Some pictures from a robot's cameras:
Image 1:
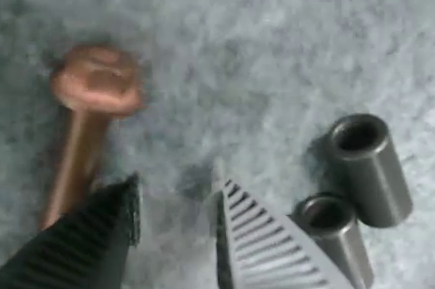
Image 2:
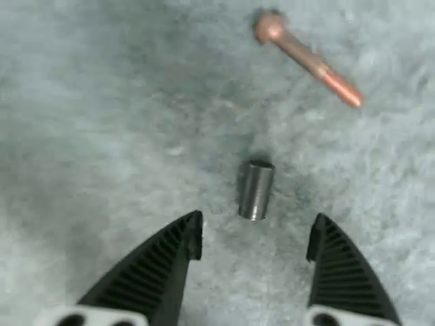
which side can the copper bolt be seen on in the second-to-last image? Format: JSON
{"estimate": "left"}

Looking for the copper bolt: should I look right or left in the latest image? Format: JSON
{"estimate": "right"}

